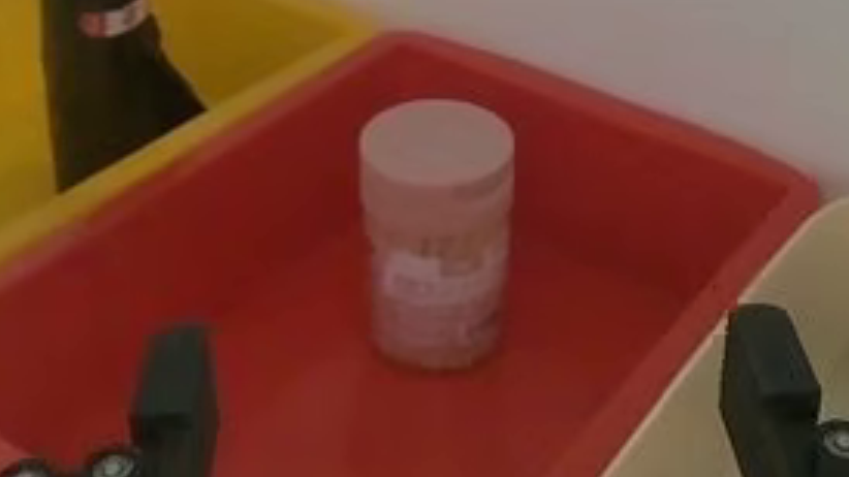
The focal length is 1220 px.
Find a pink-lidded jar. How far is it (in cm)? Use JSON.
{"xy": [432, 156], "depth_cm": 37.9}
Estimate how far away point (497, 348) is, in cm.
41.9
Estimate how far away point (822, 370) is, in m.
0.391
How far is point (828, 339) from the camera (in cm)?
38.7
